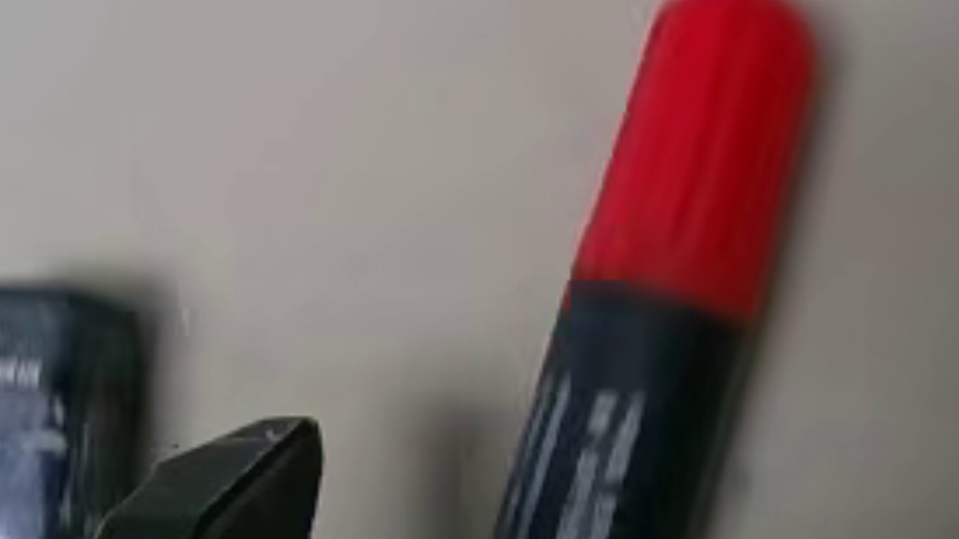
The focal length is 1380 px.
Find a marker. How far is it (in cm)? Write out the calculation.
Position in the image: (638, 428)
Opposite edges: (514, 462), (712, 520)
Apparent span = √((712 - 514)² + (520 - 462)²) = 206 px
Actual span ≈ 2.1 cm
Depth = focal length × actual span / apparent span = 1380 × 2.1 / 206 = 14.1 cm
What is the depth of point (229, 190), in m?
0.148
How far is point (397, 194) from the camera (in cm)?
14.5
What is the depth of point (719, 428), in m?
0.137
